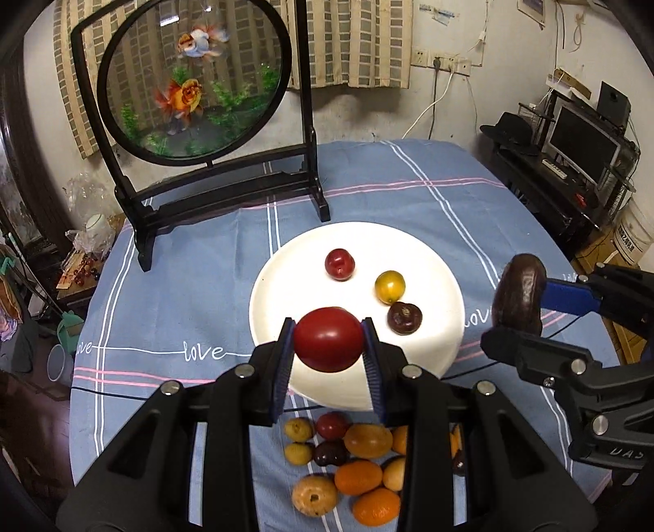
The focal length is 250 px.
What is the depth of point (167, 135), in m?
0.295
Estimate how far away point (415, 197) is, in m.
0.438
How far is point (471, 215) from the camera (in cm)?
40.4
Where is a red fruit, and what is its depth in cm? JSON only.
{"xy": [328, 339], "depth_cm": 10.2}
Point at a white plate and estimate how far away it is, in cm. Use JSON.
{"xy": [294, 283], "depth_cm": 32.8}
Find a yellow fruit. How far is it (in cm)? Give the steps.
Position in the image: (389, 285)
Endpoints: (382, 273), (397, 300)
Size in the image = sqrt((397 - 382)**2 + (300 - 273)**2) = 31 px
Physical size ~ 3.8 cm
Depth = focal length * physical size / size in the image = 250 * 3.8 / 31 = 30.6 cm
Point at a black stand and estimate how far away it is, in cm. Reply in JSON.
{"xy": [148, 222], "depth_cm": 38.9}
